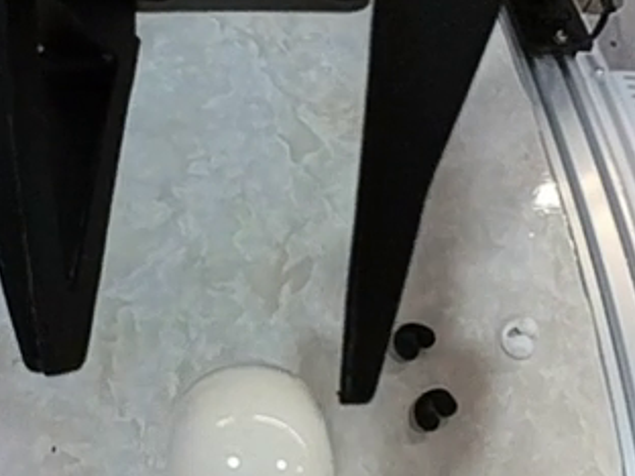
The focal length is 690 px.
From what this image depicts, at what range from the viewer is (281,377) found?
0.306 ft

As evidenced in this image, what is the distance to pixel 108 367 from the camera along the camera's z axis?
42.2 centimetres

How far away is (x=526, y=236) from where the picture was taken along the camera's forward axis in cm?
48.4

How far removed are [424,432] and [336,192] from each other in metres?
0.182

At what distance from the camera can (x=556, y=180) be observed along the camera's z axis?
51.1 cm

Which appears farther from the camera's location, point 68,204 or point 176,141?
point 176,141

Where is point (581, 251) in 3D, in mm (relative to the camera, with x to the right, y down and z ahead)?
(191, 11, 480)

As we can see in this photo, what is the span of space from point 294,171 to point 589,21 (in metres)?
0.331

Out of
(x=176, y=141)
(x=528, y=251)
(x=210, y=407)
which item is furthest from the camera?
(x=176, y=141)

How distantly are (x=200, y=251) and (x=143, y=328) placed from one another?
0.220 ft

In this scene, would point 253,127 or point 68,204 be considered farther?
point 253,127

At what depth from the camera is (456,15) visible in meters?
0.084

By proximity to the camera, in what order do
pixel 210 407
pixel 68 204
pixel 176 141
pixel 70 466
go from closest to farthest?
pixel 210 407 → pixel 68 204 → pixel 70 466 → pixel 176 141

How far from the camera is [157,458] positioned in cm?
39.6

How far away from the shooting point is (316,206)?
49.0 centimetres

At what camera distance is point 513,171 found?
51.3cm

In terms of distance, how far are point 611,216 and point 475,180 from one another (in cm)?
11.0

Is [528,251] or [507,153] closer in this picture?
[528,251]

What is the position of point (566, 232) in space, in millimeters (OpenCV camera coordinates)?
(183, -2, 488)

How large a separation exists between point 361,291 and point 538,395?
367 mm

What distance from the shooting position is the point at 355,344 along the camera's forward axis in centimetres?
10.2

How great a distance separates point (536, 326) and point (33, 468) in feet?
1.098

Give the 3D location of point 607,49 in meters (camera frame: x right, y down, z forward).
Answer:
(0.270, -0.168, 0.587)
